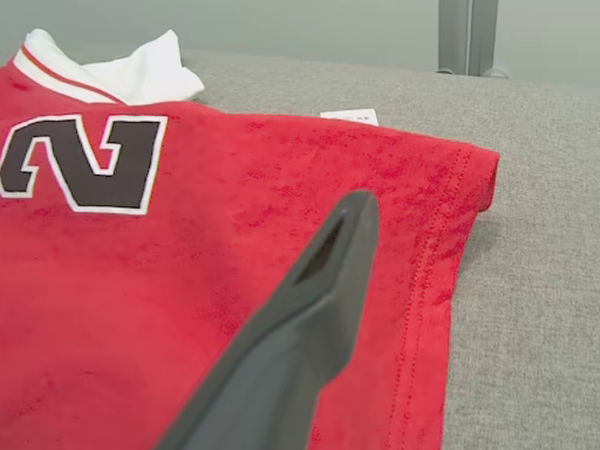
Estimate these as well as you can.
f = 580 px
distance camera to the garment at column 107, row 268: 258 mm
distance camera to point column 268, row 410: 73 mm
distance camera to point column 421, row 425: 204 mm
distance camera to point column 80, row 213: 272 mm
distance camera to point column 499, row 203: 287 mm
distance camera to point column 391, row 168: 250 mm
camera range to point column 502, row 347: 222 mm
